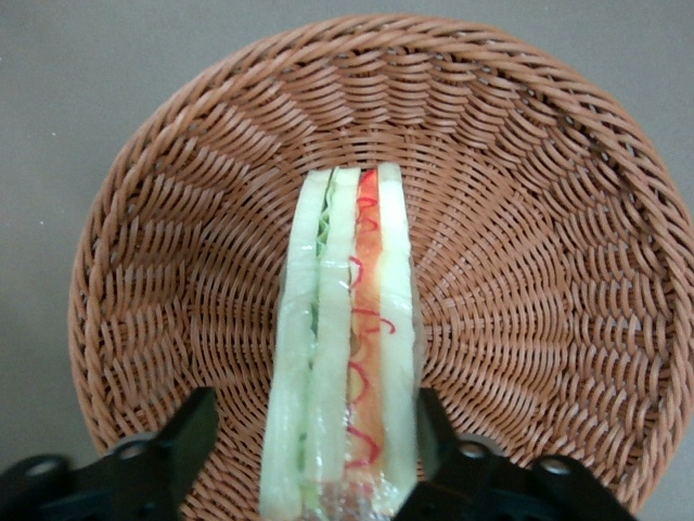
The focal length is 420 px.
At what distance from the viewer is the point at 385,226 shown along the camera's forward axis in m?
0.167

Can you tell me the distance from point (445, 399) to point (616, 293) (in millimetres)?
106

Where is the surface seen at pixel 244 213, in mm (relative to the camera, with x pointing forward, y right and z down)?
(226, -57, -28)

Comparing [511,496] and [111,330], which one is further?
[111,330]

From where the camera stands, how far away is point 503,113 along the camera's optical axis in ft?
0.635

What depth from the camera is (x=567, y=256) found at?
229 millimetres

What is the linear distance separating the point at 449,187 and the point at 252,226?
0.352ft

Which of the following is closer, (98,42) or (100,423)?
(100,423)

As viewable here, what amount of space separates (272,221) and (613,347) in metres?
0.189

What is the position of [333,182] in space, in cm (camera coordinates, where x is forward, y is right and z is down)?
(18.6, -0.7, -3.7)

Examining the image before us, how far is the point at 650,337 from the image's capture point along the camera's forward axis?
0.654ft

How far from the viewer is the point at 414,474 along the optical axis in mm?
133

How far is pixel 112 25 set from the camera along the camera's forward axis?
0.224 m

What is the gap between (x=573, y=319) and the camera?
9.23 inches

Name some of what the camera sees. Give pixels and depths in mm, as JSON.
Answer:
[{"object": "basket", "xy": [521, 195], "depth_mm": 222}, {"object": "sandwich", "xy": [345, 347], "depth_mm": 142}]

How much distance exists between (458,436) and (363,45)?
0.153 m

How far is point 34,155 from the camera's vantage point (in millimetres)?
234

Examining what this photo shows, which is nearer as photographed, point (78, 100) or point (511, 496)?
point (511, 496)
